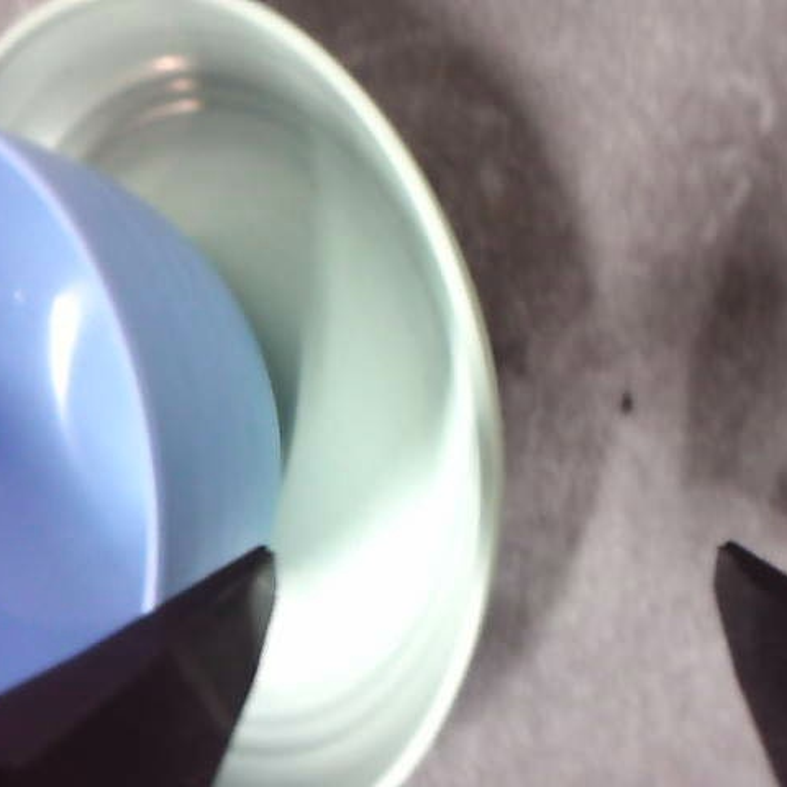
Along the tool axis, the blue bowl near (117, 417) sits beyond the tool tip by 78 mm.
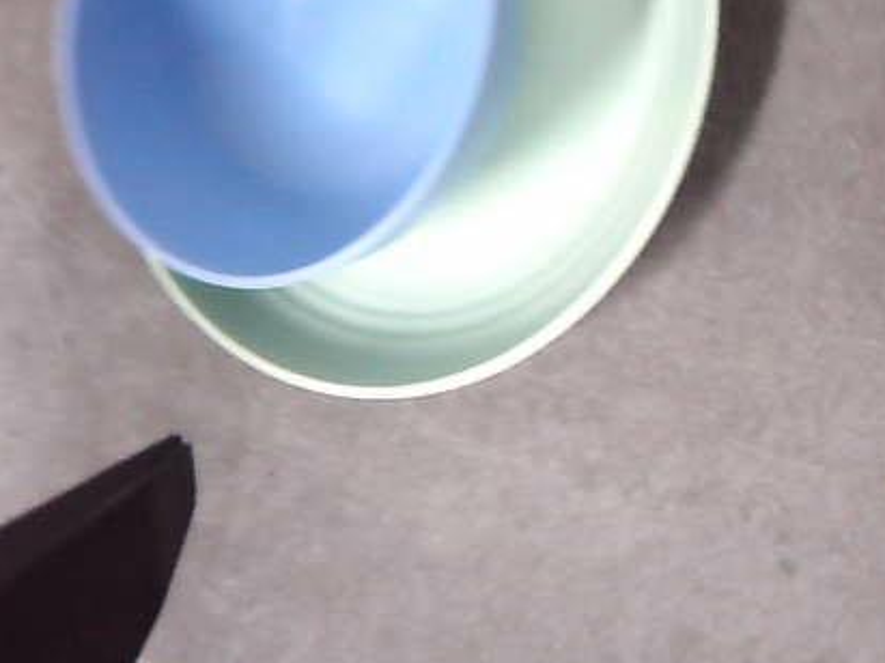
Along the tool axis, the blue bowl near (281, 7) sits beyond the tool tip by 212 mm.
